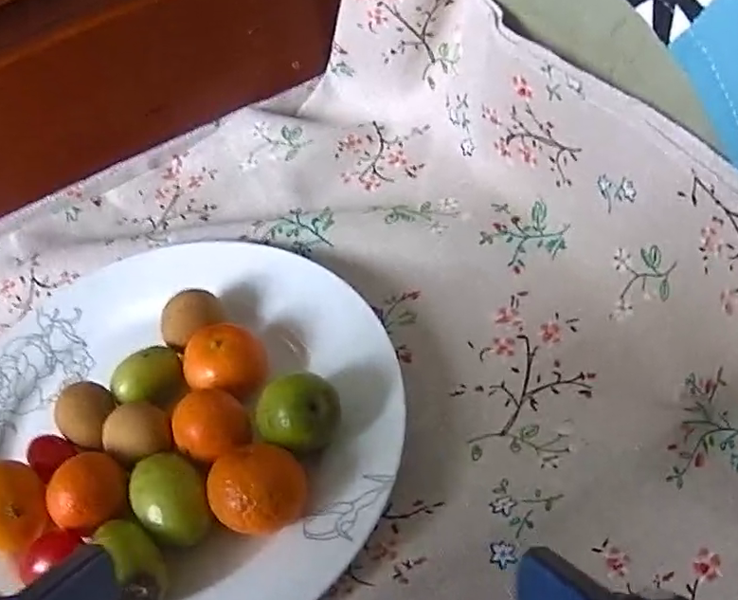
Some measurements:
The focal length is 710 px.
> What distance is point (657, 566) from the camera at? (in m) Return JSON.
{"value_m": 0.213}
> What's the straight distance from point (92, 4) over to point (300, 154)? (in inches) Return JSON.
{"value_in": 5.5}
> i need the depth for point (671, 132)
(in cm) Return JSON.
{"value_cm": 23.0}
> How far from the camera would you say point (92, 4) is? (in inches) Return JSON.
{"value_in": 12.8}
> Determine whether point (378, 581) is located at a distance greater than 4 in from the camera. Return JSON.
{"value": true}
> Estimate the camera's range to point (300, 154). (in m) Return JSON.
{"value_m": 0.381}
